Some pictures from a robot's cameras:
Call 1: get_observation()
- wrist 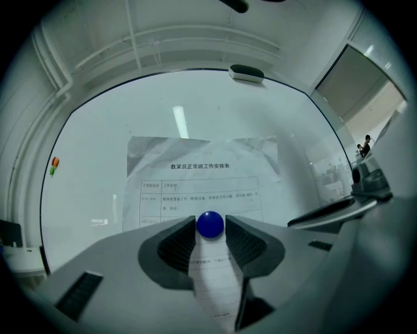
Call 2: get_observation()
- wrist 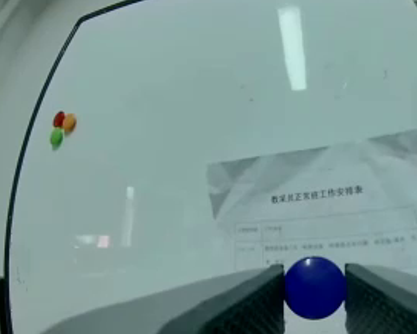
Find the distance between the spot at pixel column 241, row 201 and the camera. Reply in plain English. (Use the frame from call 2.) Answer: In camera coordinates, the spot at pixel column 241, row 201 has a depth of 239 millimetres.
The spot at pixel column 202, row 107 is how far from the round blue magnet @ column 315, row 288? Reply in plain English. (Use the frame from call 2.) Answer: The distance of the round blue magnet @ column 315, row 288 from the spot at pixel column 202, row 107 is about 242 millimetres.
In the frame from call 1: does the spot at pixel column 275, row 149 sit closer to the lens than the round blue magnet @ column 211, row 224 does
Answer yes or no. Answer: No
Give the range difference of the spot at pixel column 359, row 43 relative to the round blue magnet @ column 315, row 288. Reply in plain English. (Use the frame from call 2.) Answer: Depth-wise, the spot at pixel column 359, row 43 exceeds the round blue magnet @ column 315, row 288 by 129 millimetres.
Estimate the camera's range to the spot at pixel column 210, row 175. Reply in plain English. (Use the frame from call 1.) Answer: From the lens, the spot at pixel column 210, row 175 is about 122 millimetres away.
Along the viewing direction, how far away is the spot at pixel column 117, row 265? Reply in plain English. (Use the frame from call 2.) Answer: Judging by eye, the spot at pixel column 117, row 265 is 287 millimetres from the camera.
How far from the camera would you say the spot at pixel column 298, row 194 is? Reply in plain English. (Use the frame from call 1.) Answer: The camera is separated from the spot at pixel column 298, row 194 by 121 millimetres.
